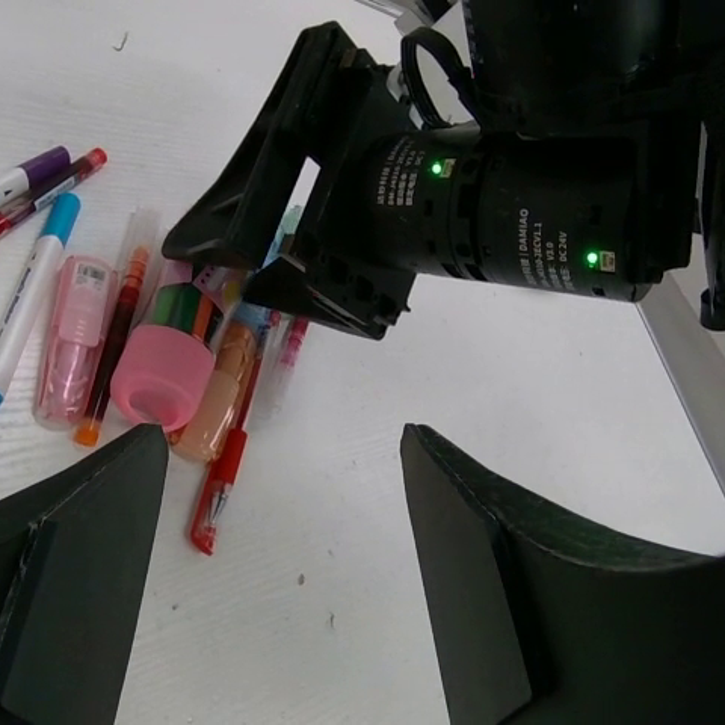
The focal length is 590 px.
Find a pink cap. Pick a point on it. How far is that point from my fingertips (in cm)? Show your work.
Where the fingertips would meet: at (281, 435), depth ≈ 14.9 cm
Pink cap: at (165, 369), depth ≈ 26.2 cm
Ahead = object depth - fingertip depth = 26.2 - 14.9 = 11.3 cm
Right of the fingertips ≈ -5.6 cm
Down from the fingertips ≈ -1.7 cm
Distance = √(ahead² + right² + down²) = √(11.3² + (-5.6)² + (-1.7)²) = 12.7 cm
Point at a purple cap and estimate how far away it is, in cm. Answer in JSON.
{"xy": [47, 165], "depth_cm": 29.9}
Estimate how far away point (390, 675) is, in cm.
31.5
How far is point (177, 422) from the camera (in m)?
0.272
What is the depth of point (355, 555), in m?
0.332
